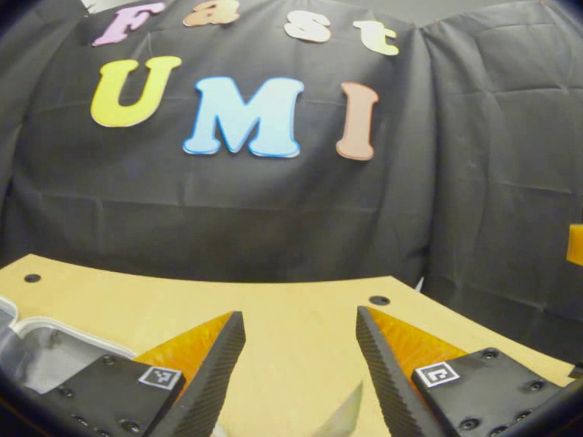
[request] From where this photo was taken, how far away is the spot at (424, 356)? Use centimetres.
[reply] 8 centimetres from the camera.
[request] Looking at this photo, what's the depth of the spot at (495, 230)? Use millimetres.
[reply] It's about 717 millimetres away.
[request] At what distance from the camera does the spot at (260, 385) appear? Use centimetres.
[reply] It's about 27 centimetres away.
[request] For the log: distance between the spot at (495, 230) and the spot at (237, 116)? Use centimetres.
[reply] ~110 centimetres
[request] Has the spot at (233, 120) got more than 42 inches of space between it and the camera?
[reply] No.
